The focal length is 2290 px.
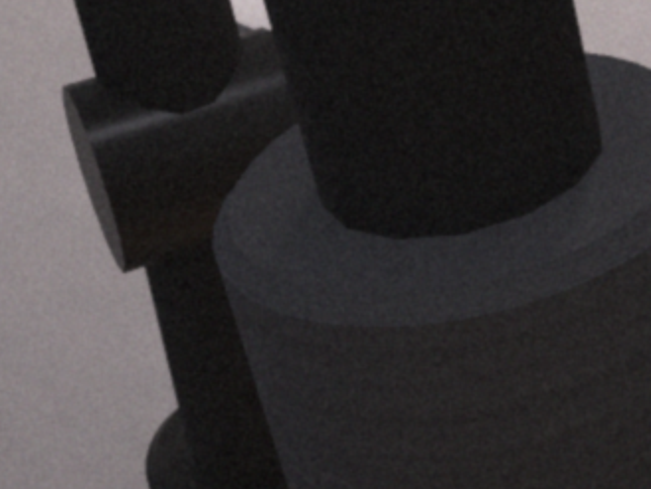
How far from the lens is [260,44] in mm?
616

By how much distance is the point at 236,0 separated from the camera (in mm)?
922

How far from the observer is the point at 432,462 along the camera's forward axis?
0.300 m

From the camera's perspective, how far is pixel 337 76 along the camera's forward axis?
0.293 m

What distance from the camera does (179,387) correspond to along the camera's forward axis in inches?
26.35

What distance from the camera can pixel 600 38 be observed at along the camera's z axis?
0.897 metres

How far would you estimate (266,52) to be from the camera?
0.613 meters

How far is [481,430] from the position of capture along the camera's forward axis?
0.296m

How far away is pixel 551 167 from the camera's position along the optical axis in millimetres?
300
